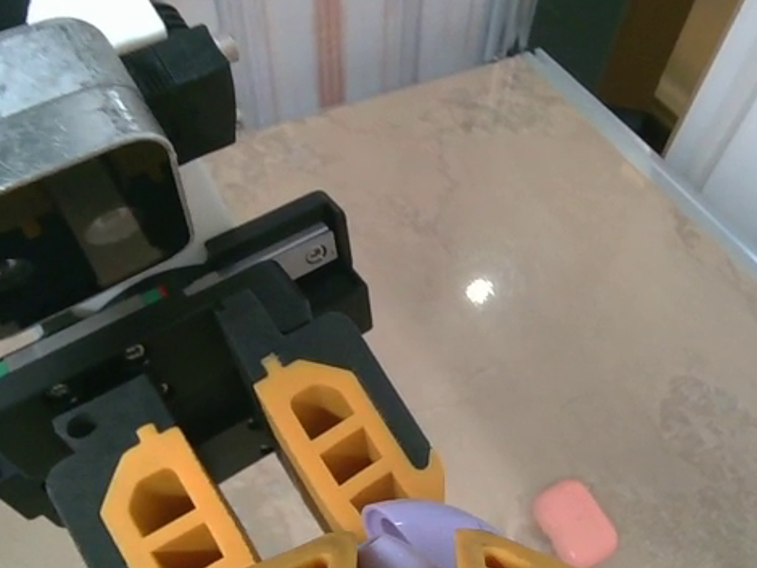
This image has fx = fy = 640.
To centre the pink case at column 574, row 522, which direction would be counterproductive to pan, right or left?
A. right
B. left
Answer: B
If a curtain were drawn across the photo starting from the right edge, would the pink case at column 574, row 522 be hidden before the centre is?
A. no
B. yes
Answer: B
